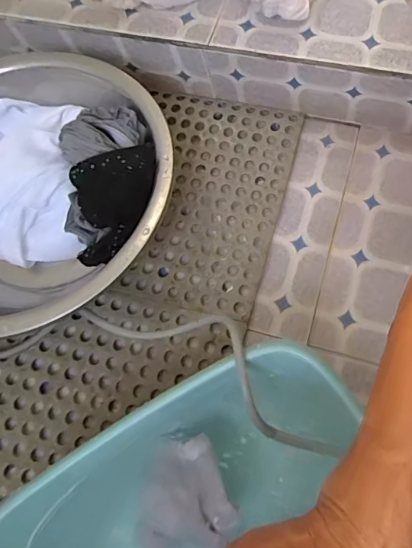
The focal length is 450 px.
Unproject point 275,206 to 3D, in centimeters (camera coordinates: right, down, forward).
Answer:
(9.1, -8.9, 54.4)

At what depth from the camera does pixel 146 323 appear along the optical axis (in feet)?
1.766

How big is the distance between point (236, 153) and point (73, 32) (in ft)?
0.844

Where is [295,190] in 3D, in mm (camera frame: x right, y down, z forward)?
(118, -111, 547)

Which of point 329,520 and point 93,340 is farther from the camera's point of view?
point 93,340

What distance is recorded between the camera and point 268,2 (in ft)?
1.518

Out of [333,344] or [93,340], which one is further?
[93,340]

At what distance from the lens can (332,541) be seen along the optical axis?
23.4cm

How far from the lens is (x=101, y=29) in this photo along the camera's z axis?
56.1 cm

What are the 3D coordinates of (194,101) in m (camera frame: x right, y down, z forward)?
(-0.009, -0.243, 0.607)

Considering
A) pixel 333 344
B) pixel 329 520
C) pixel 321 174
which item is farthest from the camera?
pixel 321 174

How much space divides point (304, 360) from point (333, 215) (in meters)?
0.218

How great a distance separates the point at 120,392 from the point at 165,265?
0.468 ft

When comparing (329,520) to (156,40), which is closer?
(329,520)

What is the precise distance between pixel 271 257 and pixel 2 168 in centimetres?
31.8

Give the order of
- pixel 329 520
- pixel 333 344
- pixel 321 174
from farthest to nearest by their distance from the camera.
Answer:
pixel 321 174
pixel 333 344
pixel 329 520

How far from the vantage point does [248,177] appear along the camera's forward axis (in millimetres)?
564

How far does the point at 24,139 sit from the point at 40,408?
11.71 inches

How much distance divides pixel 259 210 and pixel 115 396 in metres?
0.258

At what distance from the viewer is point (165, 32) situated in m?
0.532

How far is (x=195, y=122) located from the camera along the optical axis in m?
0.598

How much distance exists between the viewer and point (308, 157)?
21.88 inches

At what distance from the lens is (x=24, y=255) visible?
56.9cm
